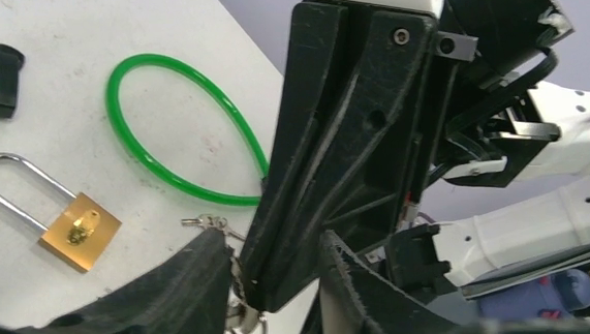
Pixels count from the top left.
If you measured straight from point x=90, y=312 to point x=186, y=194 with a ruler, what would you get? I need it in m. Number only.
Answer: 0.414
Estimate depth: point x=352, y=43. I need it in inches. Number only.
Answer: 7.5
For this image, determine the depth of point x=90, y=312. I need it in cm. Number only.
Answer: 7.8
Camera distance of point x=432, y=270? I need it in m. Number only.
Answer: 0.493
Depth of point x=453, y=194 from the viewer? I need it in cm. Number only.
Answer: 81.6
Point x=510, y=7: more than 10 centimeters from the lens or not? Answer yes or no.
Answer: yes
